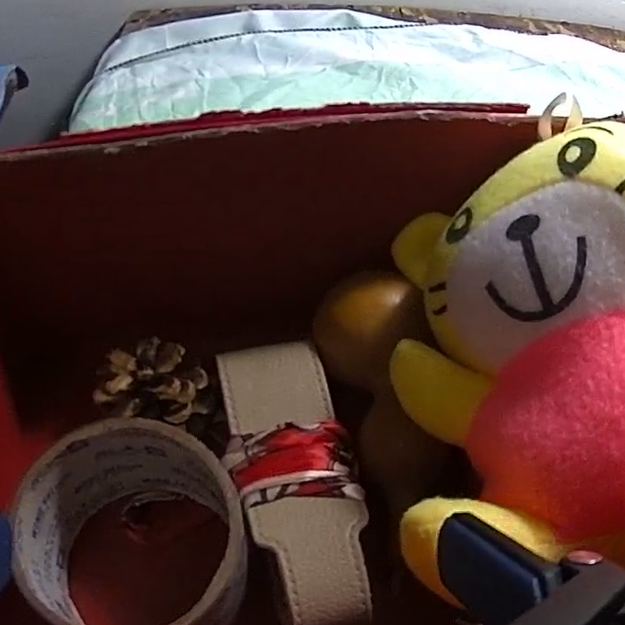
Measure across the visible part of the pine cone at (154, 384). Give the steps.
Actual size ~ 5.6 cm
Edges: (100, 368), (222, 405)
Size in the image = sqrt((222 - 100)**2 + (405 - 368)**2) = 127 px
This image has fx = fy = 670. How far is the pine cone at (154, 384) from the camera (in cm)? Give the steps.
Distance from the camera = focal length * actual size / size in the image = 670 * 5.6 / 127 = 29.5 cm
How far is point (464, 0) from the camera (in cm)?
58.1
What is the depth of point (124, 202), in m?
0.258
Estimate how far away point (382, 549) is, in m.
0.248
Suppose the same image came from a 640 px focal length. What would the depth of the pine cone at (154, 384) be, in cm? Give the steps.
Distance from the camera = focal length * actual size / size in the image = 640 * 5.6 / 127 = 28.2 cm
